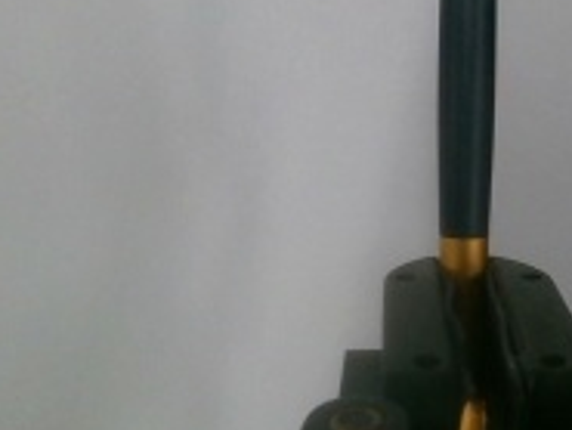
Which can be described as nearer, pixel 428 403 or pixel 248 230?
pixel 428 403

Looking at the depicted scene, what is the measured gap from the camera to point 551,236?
0.586ft

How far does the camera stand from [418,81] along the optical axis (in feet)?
0.601

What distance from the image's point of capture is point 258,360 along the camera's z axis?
6.93 inches

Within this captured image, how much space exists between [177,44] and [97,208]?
47mm

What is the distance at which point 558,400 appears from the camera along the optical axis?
0.202 ft

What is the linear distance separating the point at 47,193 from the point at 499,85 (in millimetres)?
122

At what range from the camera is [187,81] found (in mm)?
183

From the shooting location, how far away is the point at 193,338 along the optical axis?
177mm

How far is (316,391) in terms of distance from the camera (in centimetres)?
17.5

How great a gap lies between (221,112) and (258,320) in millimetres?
55

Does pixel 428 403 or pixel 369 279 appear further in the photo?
pixel 369 279

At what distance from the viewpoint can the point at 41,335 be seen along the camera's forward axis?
0.177 meters

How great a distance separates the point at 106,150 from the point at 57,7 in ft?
0.123

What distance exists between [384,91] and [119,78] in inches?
2.69

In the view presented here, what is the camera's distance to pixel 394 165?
181 millimetres

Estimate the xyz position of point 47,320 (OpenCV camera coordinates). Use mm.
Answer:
(-58, 27, 177)

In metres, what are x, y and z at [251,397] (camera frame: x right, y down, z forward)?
(-0.008, 0.048, 0.175)

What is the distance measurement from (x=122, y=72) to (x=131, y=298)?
0.189 ft

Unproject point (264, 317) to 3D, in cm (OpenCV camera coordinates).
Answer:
(-0.5, 2.7, 17.7)

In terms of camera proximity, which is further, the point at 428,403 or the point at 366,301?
the point at 366,301
